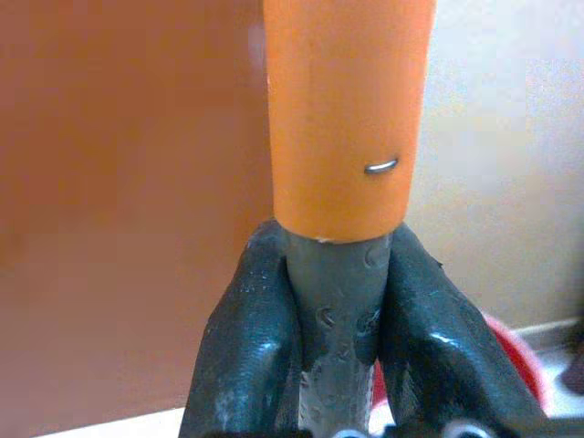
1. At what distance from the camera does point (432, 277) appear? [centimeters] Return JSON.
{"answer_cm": 6.8}
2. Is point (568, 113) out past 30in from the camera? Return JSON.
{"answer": false}
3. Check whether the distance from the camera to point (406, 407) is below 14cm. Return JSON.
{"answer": true}
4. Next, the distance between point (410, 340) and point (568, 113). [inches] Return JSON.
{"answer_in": 24.2}
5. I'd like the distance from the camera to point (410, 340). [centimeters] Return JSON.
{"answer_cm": 6.1}
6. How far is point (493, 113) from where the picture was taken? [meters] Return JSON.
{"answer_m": 0.509}
